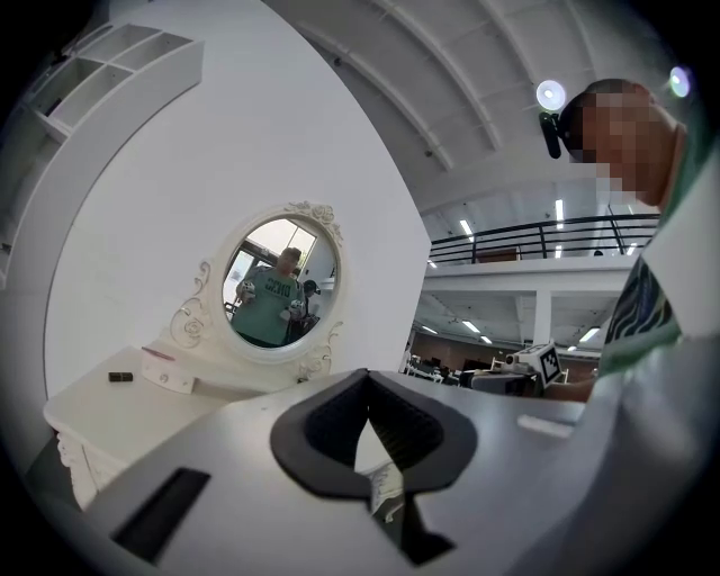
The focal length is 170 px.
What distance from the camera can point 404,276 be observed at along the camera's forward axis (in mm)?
1161

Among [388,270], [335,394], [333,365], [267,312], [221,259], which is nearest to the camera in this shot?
[335,394]

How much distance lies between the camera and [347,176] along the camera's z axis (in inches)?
33.51

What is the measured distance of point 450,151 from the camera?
145.03 inches

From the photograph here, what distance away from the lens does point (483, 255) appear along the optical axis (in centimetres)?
309.7

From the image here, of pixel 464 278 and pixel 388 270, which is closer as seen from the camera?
pixel 388 270

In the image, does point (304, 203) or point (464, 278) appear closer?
point (304, 203)

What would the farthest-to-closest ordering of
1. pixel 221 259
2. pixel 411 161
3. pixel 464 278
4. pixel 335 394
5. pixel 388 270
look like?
pixel 411 161
pixel 464 278
pixel 388 270
pixel 221 259
pixel 335 394

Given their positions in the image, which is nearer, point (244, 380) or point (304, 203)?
point (244, 380)

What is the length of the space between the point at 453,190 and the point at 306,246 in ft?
16.897

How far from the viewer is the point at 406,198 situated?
4.032 ft

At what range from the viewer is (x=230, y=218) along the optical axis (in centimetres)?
51.2

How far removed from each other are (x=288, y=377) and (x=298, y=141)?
1.115 meters

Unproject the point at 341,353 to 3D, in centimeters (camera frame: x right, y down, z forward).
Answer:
(-10.2, 33.1, 80.3)

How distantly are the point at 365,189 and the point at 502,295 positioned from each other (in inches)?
116.58

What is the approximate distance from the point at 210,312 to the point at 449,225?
612.3 centimetres

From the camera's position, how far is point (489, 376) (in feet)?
0.714

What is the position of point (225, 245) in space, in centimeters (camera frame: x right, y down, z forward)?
(-48.9, -14.8, 50.4)

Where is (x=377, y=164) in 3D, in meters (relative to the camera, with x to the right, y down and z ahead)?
(0.105, -0.847, 1.024)

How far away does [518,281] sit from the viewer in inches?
85.73

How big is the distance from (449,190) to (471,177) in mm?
768

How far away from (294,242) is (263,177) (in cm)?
31.4

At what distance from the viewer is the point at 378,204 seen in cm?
100.8
